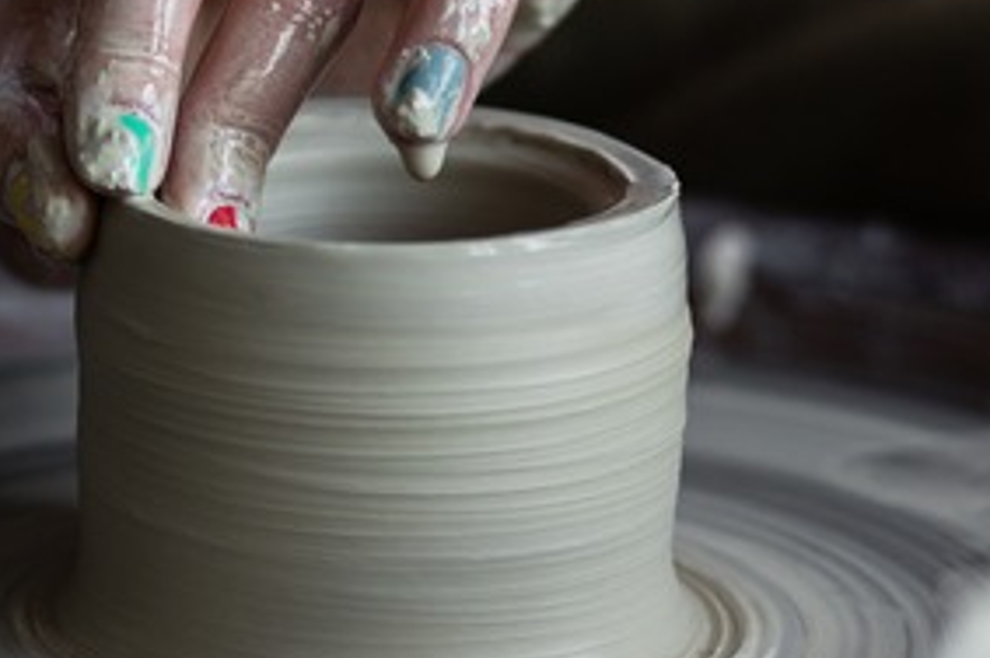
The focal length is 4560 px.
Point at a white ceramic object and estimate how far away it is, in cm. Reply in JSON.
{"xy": [390, 439], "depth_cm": 67.7}
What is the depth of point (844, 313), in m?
0.875
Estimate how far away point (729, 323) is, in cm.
89.0
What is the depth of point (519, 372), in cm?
67.8
